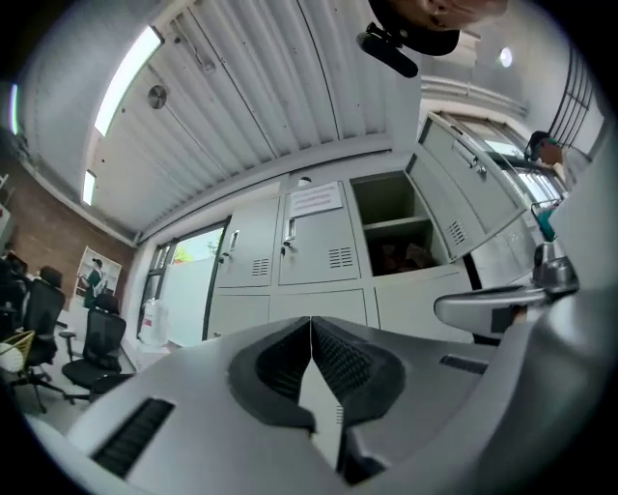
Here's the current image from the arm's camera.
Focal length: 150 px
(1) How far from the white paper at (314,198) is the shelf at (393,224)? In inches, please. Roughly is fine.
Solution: 13 in
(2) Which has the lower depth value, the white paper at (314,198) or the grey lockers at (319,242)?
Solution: the grey lockers
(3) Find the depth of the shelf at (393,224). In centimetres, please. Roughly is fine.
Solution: 49 cm
